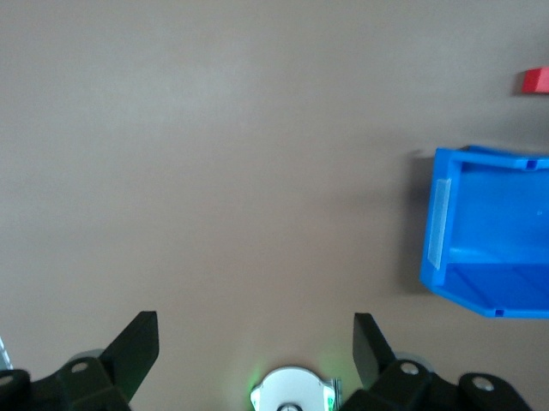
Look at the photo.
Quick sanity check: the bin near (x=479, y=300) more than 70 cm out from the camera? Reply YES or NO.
NO.

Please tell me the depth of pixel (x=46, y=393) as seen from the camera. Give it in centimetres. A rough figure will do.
About 10 cm.

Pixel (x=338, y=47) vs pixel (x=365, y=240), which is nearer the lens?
Pixel (x=338, y=47) is closer.

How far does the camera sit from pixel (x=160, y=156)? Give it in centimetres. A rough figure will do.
Estimated at 60 cm.

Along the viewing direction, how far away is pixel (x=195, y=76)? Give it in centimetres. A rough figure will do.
That's 56 cm.

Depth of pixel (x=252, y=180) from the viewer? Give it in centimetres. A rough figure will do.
It's about 61 cm away.

